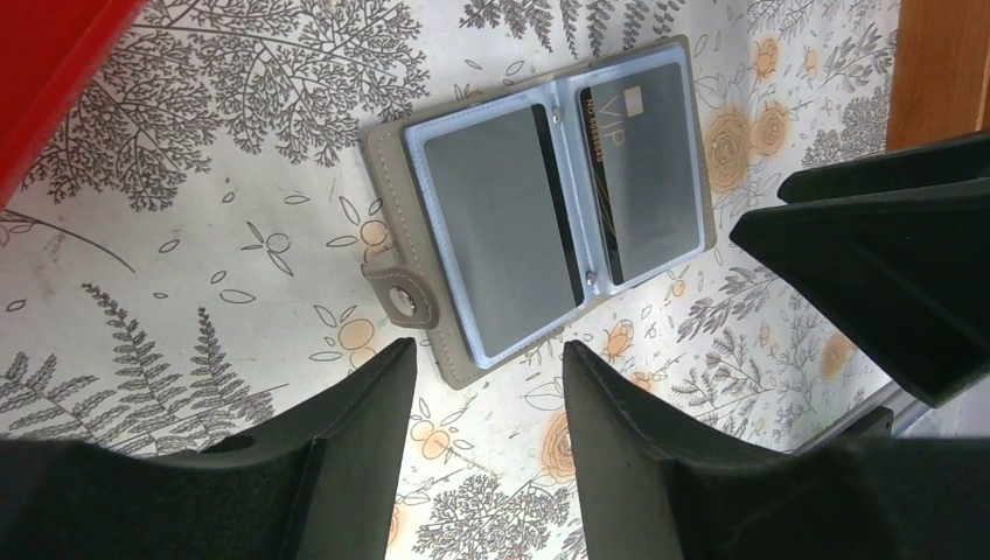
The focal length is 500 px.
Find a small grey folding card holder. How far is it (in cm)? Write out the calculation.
Pixel: (541, 177)
Endpoints: (505, 88), (572, 320)
Size in pixels = sqrt((572 - 505)**2 + (320 - 88)**2) = 241 px
Real size ~ 9.8 cm
Depth = focal length * real size / size in pixels = 500 * 9.8 / 241 = 20.3 cm
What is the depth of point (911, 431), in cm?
49.6
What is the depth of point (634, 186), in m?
0.216
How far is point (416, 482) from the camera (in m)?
0.205
